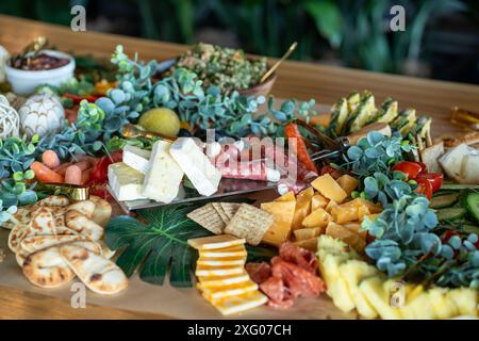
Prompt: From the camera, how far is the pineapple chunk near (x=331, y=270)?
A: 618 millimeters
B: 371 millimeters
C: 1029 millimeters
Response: C

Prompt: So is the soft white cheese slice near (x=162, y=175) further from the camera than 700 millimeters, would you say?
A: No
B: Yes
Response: B

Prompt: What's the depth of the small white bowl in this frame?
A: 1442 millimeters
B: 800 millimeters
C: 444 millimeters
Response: A

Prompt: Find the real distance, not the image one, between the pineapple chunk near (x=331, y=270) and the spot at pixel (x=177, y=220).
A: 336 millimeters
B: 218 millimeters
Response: B

